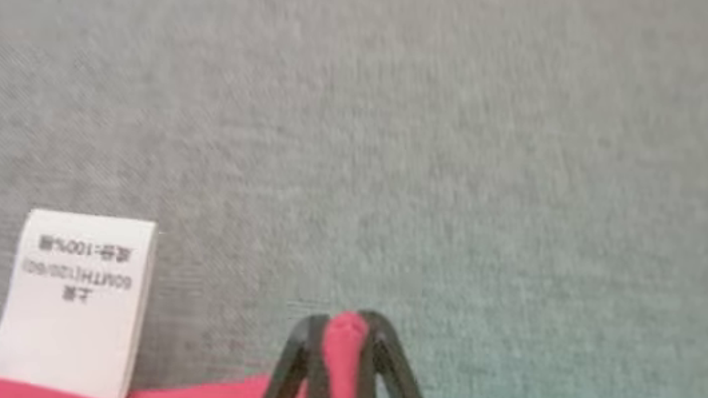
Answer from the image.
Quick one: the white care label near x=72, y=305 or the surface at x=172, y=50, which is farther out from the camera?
The surface at x=172, y=50 is farther.

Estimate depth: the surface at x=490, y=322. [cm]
Approximately 13.6 centimeters.

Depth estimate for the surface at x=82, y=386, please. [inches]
Its depth is about 4.3 inches.

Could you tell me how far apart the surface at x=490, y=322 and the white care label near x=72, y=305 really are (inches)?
approx 3.2 inches

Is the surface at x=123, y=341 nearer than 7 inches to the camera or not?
yes

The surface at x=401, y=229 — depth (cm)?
About 14.8 centimeters from the camera.

